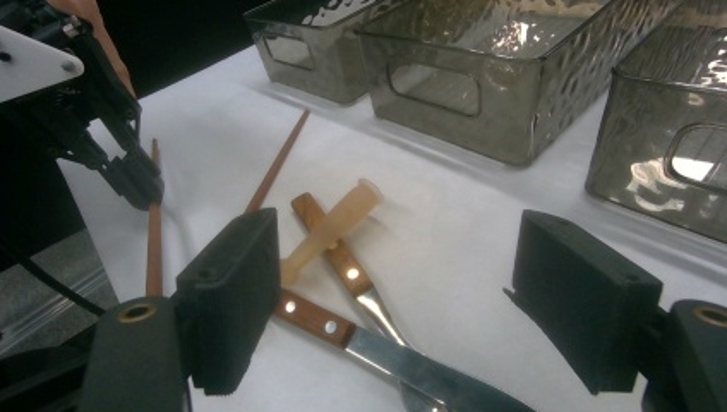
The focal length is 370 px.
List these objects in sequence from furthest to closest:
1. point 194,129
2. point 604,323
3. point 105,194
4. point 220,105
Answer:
point 220,105, point 194,129, point 105,194, point 604,323

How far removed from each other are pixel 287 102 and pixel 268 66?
0.065 metres

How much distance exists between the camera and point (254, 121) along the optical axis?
383 mm

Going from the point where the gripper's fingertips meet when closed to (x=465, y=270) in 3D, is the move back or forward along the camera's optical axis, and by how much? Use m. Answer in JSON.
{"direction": "forward", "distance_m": 0.092}

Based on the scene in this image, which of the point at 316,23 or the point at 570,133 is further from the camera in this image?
the point at 316,23

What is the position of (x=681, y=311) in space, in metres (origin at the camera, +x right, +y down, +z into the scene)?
(0.054, 0.018, 0.063)

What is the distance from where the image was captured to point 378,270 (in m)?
0.216

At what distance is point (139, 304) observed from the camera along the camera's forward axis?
6.7 cm

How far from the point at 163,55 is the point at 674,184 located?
1117 mm

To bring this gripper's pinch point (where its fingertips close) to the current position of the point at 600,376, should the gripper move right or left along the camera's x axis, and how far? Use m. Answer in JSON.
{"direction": "right", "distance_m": 0.037}

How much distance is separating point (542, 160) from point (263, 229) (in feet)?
0.735

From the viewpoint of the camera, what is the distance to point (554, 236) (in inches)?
3.29

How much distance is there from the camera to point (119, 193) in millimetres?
270

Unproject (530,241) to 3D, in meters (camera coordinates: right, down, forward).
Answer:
(0.042, 0.008, 0.092)

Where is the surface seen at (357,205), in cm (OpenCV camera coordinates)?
(-0.3, -0.2, 22.3)

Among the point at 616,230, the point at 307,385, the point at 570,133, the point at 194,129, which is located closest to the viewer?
the point at 307,385

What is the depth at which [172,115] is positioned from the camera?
1.424ft

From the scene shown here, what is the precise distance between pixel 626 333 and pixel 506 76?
177 mm

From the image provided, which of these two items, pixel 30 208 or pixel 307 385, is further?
pixel 30 208

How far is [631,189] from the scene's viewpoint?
0.197 m

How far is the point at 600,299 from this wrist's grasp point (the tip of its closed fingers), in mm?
56

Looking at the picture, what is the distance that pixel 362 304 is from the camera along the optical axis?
193 millimetres

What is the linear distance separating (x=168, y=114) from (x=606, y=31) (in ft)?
1.431

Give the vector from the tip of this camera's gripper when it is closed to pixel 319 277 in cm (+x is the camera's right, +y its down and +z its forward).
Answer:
(-3.4, 3.3, 10.8)

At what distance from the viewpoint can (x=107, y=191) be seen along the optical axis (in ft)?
1.122

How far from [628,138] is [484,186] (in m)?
0.085

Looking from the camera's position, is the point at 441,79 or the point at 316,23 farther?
the point at 316,23
